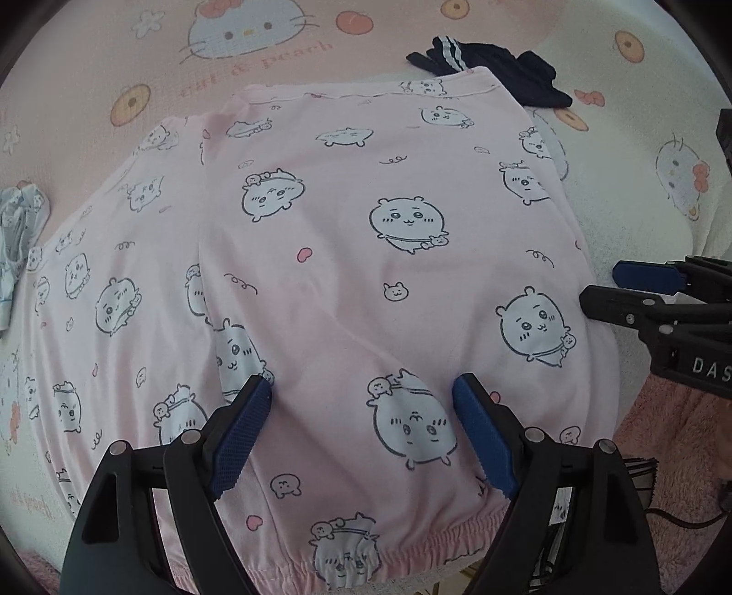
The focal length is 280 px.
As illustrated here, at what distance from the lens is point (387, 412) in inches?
4.24

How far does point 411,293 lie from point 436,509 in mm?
99

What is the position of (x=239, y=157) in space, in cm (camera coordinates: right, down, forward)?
(-9.2, -10.8, 17.6)

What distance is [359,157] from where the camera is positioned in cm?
17.3

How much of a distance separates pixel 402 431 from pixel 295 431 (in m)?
0.044

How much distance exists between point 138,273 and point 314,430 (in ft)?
0.481

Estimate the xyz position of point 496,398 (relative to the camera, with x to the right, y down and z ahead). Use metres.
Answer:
(0.061, 0.044, 0.112)

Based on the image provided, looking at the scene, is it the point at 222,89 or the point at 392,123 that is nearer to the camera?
the point at 392,123

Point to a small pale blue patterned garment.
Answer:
[21, 229]

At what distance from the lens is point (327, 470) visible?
0.325ft

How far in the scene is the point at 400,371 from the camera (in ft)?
0.382

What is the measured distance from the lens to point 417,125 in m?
0.191

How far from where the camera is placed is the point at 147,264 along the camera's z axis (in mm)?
141

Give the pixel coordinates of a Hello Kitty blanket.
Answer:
[136,59]

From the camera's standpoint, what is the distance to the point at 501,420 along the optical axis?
0.264ft

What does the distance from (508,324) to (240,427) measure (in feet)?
0.411

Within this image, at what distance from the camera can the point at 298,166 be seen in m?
0.169

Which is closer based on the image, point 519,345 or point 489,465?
point 489,465

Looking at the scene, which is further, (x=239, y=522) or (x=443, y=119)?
(x=443, y=119)
